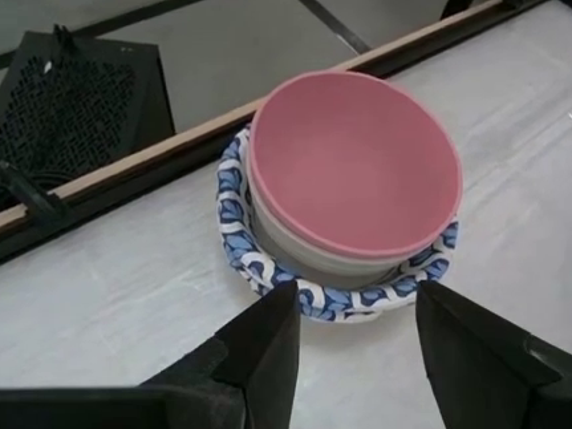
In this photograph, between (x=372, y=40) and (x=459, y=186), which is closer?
(x=459, y=186)

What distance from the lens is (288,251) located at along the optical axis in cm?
27.9

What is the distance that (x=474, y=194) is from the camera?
1.364ft

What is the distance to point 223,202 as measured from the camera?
0.981ft

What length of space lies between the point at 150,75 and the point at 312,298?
0.67m

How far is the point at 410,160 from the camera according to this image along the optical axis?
0.32m

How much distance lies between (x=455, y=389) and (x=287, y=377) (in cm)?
3.3

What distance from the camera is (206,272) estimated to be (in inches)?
13.69

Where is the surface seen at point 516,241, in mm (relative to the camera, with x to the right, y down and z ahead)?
(220, 25, 393)

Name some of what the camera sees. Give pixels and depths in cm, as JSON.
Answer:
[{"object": "blue-patterned scalloped bowl", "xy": [328, 299], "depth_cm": 27.7}, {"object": "pink bowl", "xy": [353, 157], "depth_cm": 32.3}]

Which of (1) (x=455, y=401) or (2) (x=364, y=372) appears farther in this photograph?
(2) (x=364, y=372)

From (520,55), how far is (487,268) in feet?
1.08

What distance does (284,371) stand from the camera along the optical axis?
84mm

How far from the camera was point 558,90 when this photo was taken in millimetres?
512

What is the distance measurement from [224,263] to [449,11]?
1.658ft

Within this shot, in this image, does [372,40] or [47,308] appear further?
[372,40]

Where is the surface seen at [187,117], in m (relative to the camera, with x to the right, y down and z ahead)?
(-0.310, -0.308, 1.404)

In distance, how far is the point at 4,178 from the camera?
337 millimetres
